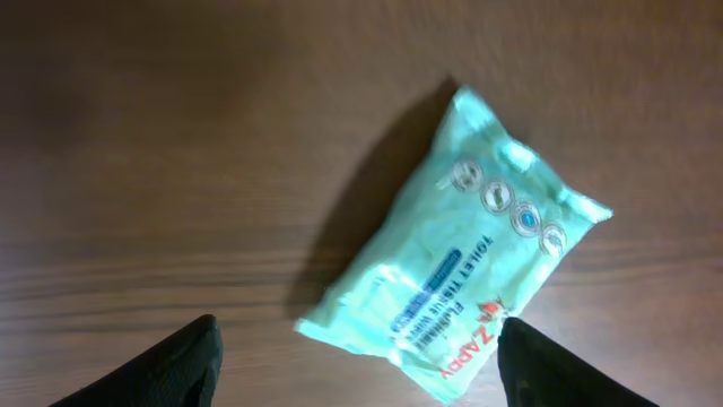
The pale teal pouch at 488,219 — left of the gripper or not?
no
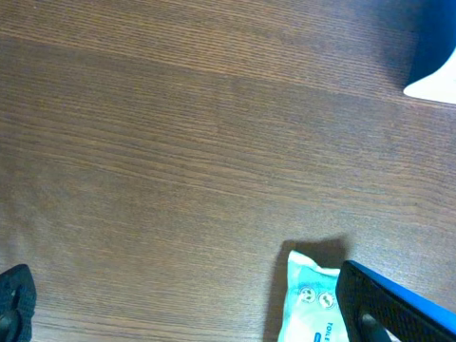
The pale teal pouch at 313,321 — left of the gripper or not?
no
